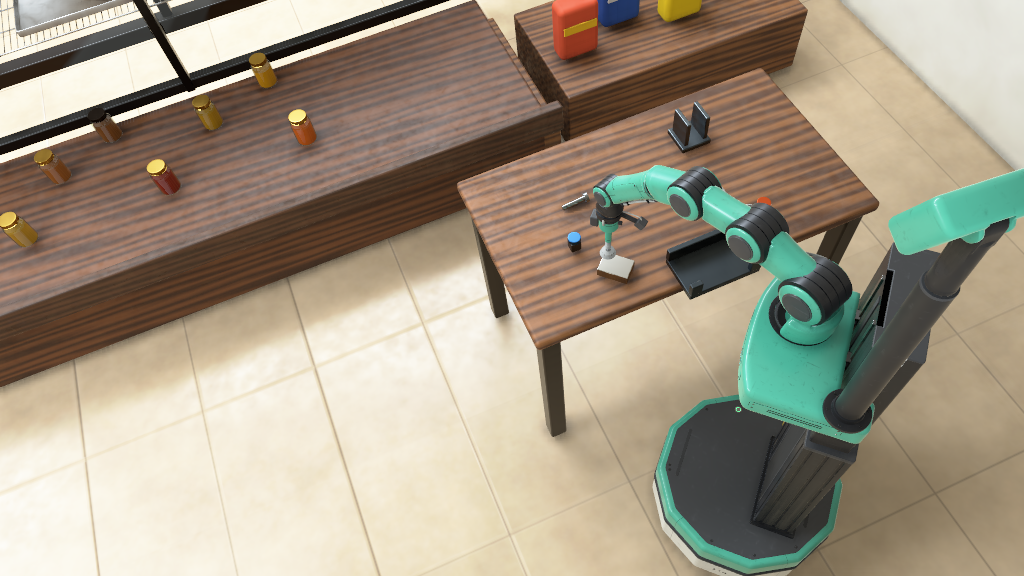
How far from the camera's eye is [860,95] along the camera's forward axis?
11.481 feet

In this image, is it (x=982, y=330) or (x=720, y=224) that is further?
(x=982, y=330)

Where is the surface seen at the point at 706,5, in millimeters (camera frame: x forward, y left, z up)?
(3427, -862, 1252)

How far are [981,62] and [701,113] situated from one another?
1626 mm

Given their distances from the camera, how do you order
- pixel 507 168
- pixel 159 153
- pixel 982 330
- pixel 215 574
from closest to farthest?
pixel 507 168 < pixel 215 574 < pixel 982 330 < pixel 159 153

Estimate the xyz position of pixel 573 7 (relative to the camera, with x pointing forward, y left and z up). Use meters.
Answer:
(3.110, -0.247, 1.128)

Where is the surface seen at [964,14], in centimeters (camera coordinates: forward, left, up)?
(315.7, -184.8, 111.7)

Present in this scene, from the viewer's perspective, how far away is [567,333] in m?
2.122

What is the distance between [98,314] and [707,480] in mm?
2320

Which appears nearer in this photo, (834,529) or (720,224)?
(720,224)

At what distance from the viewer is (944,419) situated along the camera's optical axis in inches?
106.10

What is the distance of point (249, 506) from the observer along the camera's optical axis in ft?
9.004

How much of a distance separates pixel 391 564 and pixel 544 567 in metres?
0.514

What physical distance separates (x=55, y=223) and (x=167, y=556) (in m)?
1.322

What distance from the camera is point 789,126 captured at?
243.1cm

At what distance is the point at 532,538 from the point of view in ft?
8.541

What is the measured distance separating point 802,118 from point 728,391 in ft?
3.262

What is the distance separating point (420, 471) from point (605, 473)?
2.150 ft

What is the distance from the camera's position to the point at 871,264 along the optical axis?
119.70 inches

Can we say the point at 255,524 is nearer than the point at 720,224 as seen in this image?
No

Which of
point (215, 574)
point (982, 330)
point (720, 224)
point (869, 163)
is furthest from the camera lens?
point (869, 163)

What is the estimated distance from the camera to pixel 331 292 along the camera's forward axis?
318.8 cm

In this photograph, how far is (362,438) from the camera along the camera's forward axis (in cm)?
284.2
